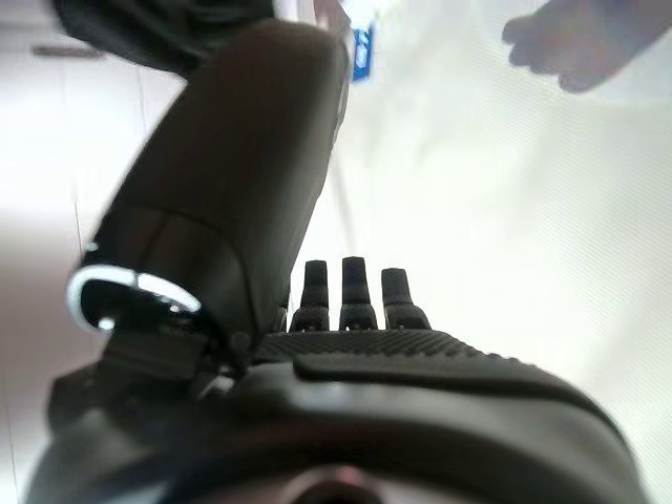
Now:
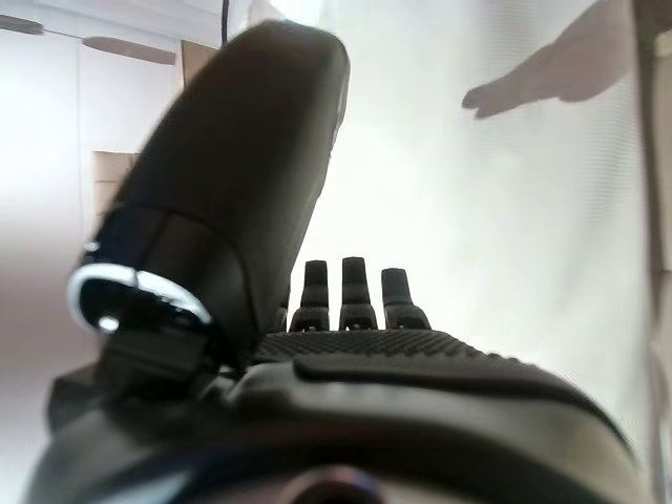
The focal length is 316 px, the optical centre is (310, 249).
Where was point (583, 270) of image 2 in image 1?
out of view
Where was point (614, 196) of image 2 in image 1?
out of view
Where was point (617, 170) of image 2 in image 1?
out of view
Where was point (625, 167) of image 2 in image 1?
out of view
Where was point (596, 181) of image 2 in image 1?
out of view
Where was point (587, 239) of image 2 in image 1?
out of view
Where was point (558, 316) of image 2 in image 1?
out of view
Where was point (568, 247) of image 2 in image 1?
out of view
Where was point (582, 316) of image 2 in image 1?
out of view
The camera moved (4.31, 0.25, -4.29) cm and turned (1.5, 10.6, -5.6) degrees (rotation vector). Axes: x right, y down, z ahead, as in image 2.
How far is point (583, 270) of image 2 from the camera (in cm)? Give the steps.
Match in image 1: out of view, so can't triangulate
Estimated depth ≈ 29.0 cm
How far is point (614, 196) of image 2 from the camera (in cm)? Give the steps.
Match in image 1: out of view, so can't triangulate
Estimated depth ≈ 28.8 cm
